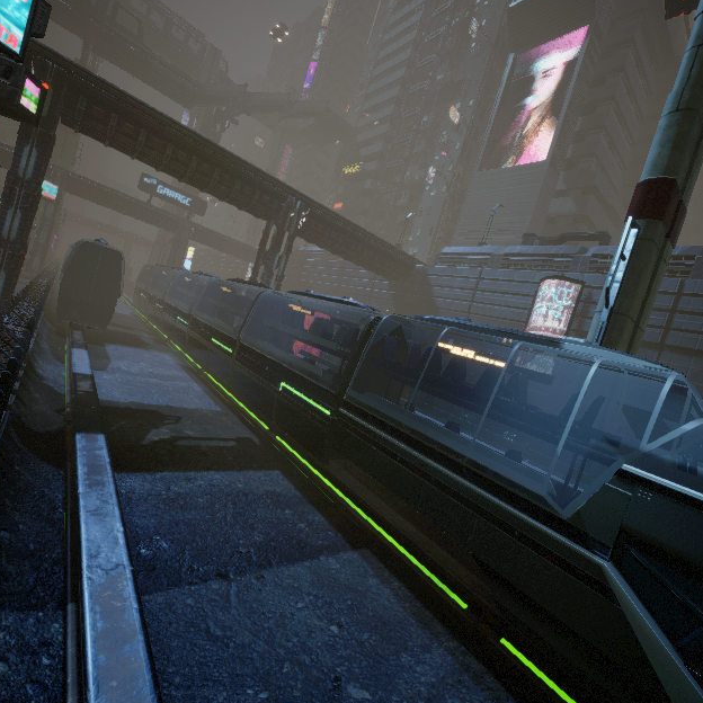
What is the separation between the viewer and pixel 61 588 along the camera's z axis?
5.59 m

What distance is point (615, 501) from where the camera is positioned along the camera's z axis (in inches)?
214

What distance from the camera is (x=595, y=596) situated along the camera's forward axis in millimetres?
5416

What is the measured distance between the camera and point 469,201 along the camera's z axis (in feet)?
145

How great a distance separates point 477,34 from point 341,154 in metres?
27.6

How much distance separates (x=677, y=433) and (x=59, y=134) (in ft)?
214

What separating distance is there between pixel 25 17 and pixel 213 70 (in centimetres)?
7179

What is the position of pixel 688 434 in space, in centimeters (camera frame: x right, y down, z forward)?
(1650, 405, 1772)

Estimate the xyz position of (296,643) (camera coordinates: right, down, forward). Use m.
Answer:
(-0.91, 4.82, 5.96)

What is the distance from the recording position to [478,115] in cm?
4953

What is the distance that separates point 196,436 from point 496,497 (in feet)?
34.0

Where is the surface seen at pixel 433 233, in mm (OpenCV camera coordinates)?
(11182, -16168, 49491)

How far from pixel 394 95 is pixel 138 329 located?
174 feet

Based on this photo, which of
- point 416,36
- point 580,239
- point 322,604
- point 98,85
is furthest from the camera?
point 416,36

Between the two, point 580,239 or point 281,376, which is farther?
point 580,239

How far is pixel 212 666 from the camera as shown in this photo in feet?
17.0

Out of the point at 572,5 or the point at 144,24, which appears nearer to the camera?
the point at 572,5

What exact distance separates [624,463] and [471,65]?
62390 millimetres

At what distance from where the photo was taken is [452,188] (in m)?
48.8

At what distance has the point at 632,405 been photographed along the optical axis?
1954cm

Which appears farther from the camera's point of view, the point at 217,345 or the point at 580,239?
the point at 580,239

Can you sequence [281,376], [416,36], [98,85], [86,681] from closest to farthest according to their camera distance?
[86,681] < [281,376] < [98,85] < [416,36]

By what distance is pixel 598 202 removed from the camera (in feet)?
129
